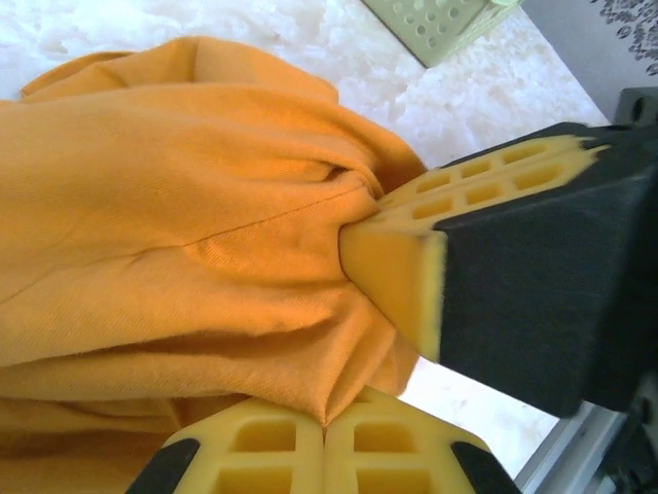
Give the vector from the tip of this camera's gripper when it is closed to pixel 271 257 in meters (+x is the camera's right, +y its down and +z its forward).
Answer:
(-0.013, -0.032, 0.005)

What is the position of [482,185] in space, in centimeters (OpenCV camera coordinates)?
(3.7, -1.5, 9.2)

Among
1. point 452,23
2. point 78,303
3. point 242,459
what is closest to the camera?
point 242,459

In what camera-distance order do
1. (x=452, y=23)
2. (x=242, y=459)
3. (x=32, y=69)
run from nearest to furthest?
(x=242, y=459) < (x=32, y=69) < (x=452, y=23)

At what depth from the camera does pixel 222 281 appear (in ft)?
0.296

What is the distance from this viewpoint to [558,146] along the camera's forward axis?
0.094 meters

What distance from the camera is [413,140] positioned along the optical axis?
13.33 inches

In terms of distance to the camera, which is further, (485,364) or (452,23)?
(452,23)

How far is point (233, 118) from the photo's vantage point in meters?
0.107

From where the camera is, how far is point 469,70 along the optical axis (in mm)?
413

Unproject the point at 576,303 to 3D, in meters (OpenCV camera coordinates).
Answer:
(0.048, 0.010, 0.076)

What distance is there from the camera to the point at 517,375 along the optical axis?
0.289 feet

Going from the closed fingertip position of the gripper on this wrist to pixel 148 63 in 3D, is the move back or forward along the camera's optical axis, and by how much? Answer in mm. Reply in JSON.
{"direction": "forward", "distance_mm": 108}

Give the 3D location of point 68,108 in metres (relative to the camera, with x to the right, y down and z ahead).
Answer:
(-0.058, -0.033, 0.092)

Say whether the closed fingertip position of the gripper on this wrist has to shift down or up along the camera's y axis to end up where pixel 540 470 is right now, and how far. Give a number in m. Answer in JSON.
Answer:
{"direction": "down", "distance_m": 0.112}

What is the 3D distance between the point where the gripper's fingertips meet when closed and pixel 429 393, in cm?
18.3

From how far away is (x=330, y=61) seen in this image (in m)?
0.335

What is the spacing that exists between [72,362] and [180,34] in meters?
0.271

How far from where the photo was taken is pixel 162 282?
8.5 cm

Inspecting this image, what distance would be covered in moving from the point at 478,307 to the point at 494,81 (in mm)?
416

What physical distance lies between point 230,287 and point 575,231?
0.069 metres

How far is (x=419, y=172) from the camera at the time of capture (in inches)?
5.14

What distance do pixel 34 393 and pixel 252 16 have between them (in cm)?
31.7

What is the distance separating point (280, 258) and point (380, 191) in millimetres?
40

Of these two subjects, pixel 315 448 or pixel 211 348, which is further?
pixel 211 348

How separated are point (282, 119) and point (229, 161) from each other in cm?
2.6
